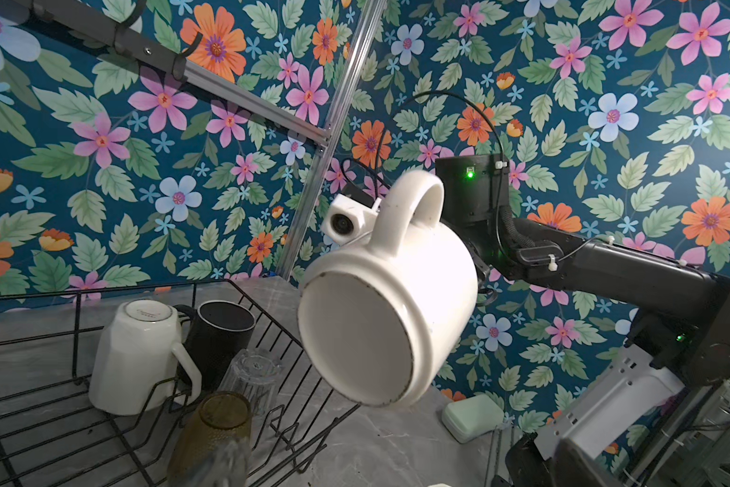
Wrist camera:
Best lateral move for the gripper to clear the black mug at (221, 329): right.
To line the white mug at (135, 353) up with the gripper, the robot's other arm would have to move it in this image to the right.
